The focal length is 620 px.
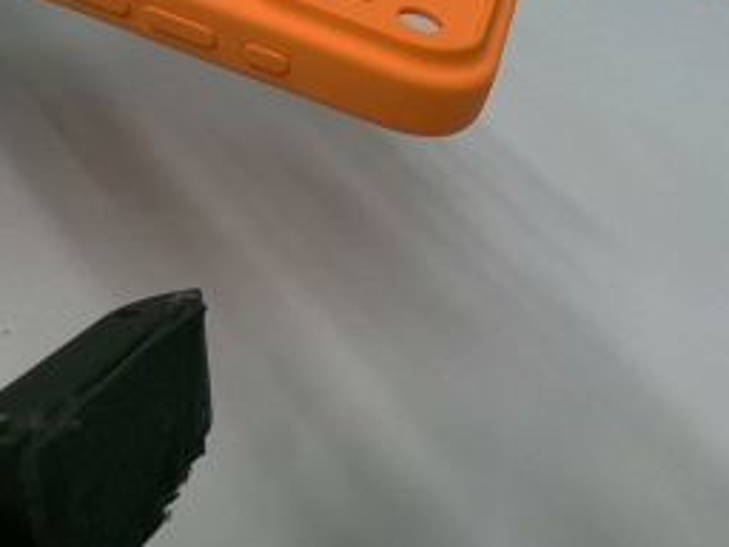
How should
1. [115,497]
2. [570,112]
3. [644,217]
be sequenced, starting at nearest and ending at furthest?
1. [115,497]
2. [644,217]
3. [570,112]

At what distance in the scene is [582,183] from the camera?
0.702 feet

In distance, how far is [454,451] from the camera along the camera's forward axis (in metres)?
0.154

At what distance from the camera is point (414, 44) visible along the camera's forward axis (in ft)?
0.328

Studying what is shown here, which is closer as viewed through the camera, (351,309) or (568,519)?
(568,519)

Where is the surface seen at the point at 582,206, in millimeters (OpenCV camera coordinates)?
(76, -23, 207)

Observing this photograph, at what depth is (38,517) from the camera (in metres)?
0.057

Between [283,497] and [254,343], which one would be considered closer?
[283,497]

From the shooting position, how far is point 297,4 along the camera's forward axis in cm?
10.2

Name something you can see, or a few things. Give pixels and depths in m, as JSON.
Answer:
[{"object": "case", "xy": [263, 1], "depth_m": 0.103}]

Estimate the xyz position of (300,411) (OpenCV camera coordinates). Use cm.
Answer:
(-1.6, 3.5, 15.9)

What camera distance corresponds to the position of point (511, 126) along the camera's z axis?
22.9 centimetres

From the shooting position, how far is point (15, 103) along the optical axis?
0.215 m

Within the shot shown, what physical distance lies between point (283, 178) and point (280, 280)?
0.040 meters

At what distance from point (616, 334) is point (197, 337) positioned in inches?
5.33

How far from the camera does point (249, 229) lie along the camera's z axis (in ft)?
0.629

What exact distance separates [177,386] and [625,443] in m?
0.125

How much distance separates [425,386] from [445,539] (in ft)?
0.128
